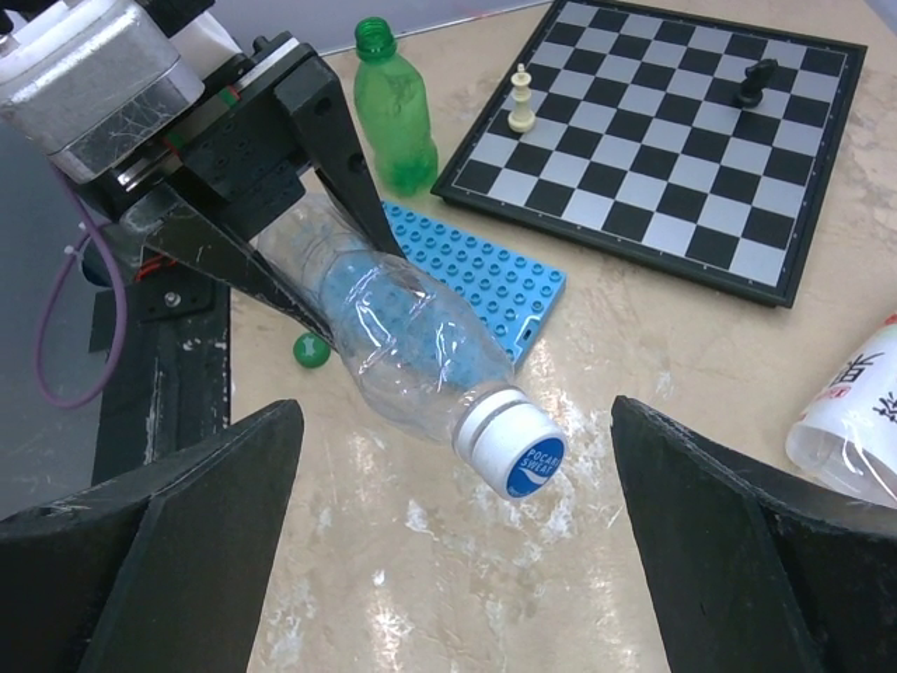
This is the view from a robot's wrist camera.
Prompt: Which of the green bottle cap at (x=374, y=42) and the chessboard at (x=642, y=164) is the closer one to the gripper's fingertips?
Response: the green bottle cap

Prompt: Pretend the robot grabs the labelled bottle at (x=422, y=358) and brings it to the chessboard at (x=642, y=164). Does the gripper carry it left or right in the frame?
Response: right

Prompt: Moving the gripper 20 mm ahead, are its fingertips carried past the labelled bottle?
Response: no

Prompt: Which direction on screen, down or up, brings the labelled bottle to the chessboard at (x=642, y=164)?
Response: up

